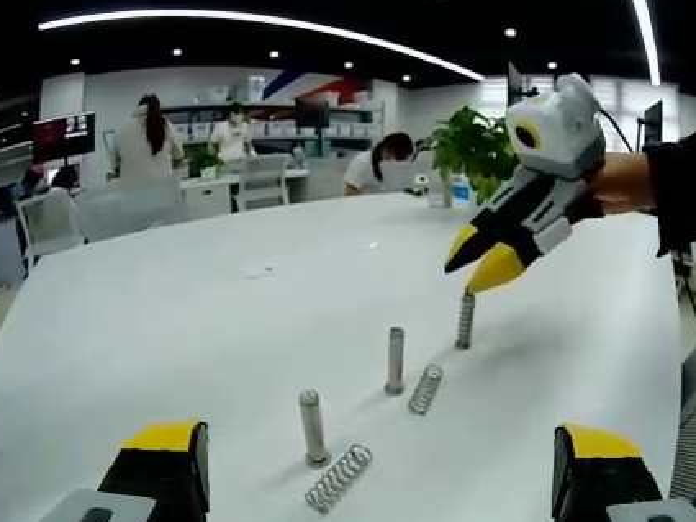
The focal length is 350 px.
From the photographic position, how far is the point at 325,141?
5.881m

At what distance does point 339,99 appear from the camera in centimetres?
621.8

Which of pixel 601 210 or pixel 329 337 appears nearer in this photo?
pixel 601 210

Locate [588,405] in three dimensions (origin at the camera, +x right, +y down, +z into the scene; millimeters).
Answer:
(197, 122, 220)

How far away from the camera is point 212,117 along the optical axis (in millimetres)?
5321

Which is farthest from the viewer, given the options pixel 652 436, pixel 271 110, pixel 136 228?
pixel 271 110

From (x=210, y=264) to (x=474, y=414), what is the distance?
0.535m

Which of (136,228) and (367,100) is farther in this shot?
(367,100)

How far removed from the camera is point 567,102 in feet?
0.689

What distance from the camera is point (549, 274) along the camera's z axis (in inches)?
20.61

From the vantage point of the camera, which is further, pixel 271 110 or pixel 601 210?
pixel 271 110

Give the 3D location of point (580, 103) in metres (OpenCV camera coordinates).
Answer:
(0.176, -0.125, 0.204)

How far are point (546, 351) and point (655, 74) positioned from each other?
18.626ft

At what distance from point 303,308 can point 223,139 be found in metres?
5.306

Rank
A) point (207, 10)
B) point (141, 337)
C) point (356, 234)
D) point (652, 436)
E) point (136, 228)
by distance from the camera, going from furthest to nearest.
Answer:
point (207, 10) > point (136, 228) > point (356, 234) > point (141, 337) > point (652, 436)

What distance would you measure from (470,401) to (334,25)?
4.973 meters

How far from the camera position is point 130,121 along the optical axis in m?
2.169

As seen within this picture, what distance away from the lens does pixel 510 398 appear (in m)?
0.248

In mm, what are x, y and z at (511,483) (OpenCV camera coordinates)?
(98, 141, 167)

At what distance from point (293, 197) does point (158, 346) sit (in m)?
3.478

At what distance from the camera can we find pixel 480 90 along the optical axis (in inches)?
219.94

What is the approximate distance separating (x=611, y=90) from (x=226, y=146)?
6.106 m

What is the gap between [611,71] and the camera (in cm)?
358.6
